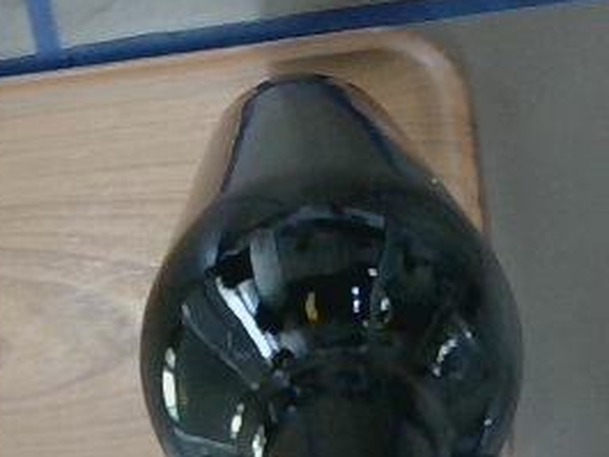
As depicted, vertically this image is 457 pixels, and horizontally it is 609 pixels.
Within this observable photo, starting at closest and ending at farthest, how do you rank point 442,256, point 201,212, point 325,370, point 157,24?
1. point 325,370
2. point 442,256
3. point 201,212
4. point 157,24

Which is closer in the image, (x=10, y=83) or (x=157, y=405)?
(x=157, y=405)

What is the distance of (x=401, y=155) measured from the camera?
24.0 centimetres

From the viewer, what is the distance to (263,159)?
23.9 cm

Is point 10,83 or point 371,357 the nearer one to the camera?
point 371,357

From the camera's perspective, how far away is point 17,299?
1.504 feet

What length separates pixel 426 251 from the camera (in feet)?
0.641

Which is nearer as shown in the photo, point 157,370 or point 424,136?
point 157,370

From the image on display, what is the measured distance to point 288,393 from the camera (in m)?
0.173

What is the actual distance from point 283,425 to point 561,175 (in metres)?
0.299

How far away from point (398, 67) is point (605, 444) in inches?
7.49

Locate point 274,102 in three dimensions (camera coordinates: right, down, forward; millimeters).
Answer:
(-9, -37, 313)

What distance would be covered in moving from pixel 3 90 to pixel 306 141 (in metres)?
0.224

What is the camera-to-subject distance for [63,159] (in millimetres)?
439

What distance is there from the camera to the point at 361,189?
203 mm

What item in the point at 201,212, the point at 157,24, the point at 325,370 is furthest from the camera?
the point at 157,24

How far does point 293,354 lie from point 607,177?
0.945ft

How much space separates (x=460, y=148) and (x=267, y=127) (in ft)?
0.561

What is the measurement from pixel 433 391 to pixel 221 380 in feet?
0.119

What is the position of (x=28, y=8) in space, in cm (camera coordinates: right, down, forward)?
(-11.1, -8.9, 42.1)

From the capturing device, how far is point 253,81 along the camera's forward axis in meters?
0.427

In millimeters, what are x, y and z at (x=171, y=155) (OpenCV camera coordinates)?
(-55, -30, 438)

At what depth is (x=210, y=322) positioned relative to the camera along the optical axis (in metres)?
0.191
